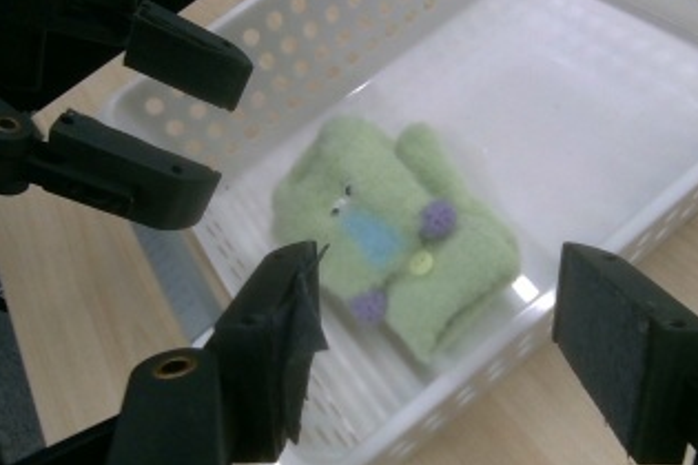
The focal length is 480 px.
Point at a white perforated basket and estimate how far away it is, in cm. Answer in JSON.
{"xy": [603, 89], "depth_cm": 25.5}
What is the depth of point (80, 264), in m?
0.298
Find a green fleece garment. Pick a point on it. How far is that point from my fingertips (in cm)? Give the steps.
Where the fingertips would meet: at (431, 271), depth ≈ 11.2 cm
Green fleece garment: at (373, 198), depth ≈ 19.8 cm
Forward = object depth - fingertip depth = 19.8 - 11.2 = 8.6 cm
Right of the fingertips ≈ -1.7 cm
Down from the fingertips ≈ -2.5 cm
Distance = √(forward² + right² + down²) = √(8.6² + (-1.7)² + (-2.5)²) = 9.1 cm
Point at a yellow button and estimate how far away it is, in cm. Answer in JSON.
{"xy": [422, 260], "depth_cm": 19.9}
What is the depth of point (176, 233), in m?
0.183
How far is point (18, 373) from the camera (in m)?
1.068
